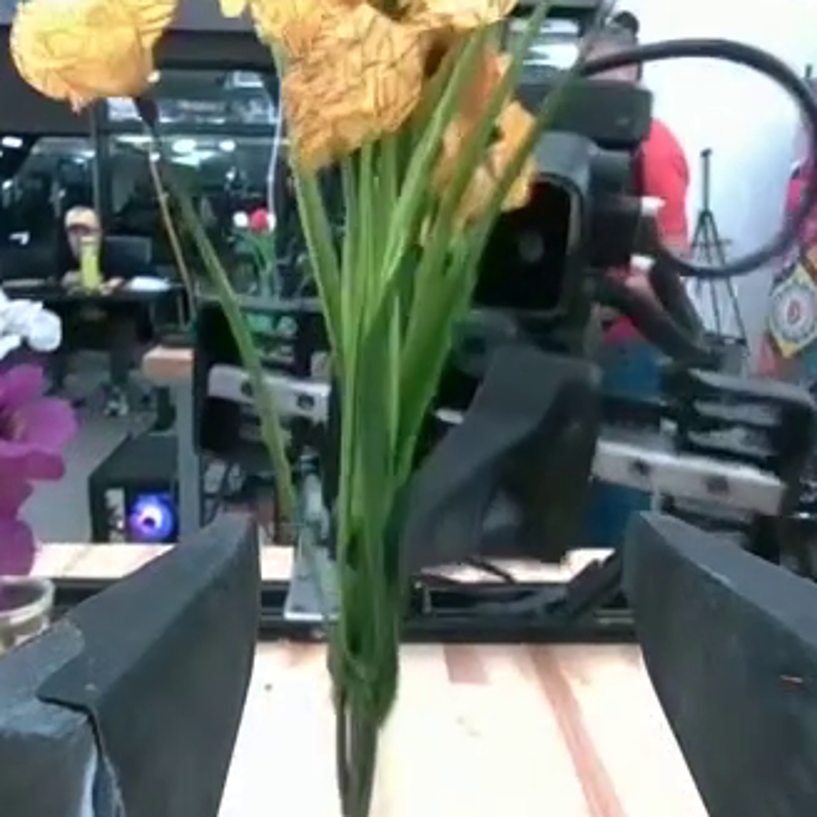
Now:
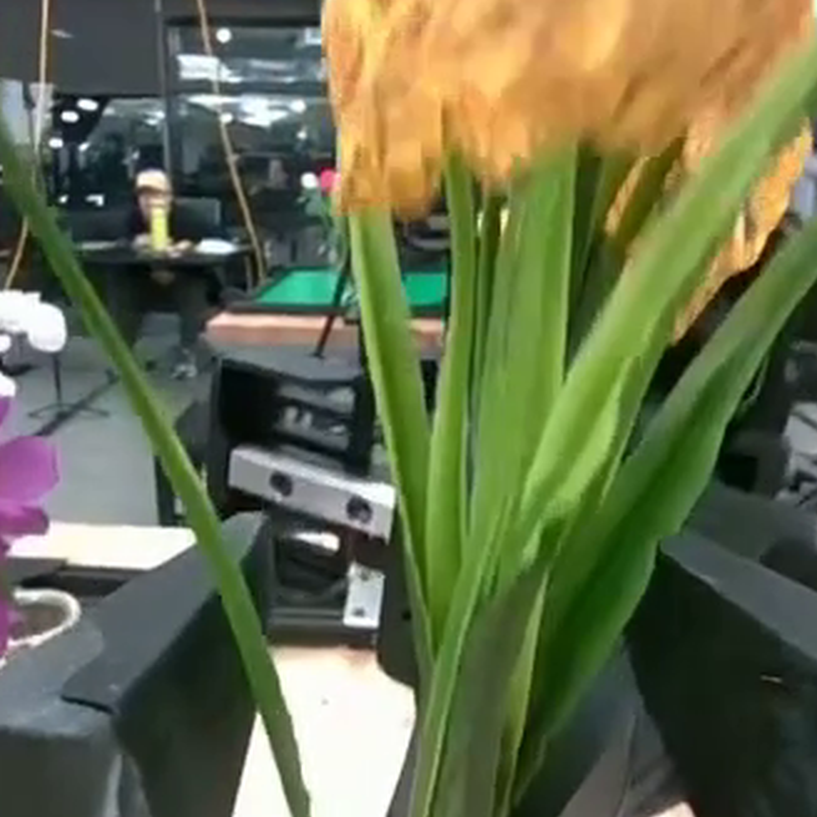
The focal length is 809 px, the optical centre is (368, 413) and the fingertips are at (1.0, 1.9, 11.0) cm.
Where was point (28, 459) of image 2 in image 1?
[51, 418]
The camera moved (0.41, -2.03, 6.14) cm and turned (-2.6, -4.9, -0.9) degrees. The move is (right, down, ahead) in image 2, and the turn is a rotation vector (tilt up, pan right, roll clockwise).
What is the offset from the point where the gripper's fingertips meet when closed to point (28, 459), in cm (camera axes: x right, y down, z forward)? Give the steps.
In image 1: (51, 418)
Lens distortion: small
Corrected for the turn = (51, 418) rotated by (2.6, 4.9, 0.9) degrees = (128, 377)
Parallax in x = 128 − 28 = 100 px
Pixels from centre = 128 − 368 = -240 px
Depth = (focal length × move right − pixels from centre × move ahead) / parallax = (809 × 0.41 − (-240) × 6.14) / 100 = (331.69 − (-1473.6)) / 100 = 1805.29 / 100 = 18.1 cm
Right of the camera = (x − centre x) × depth / focal length = (28 − 368) × 18.1 / 809 = -7.6 cm
Down from the camera = (y − centre y) × depth / focal length = (459 − 413) × 18.1 / 809 = 1.0 cm
Offset = (right, down, depth) − fingertips = (-7.6, 1.0, 18.1) − (1.0, 1.9, 11.0) = (-8.6, -0.9, 7.1) cm
Between the fingers? no
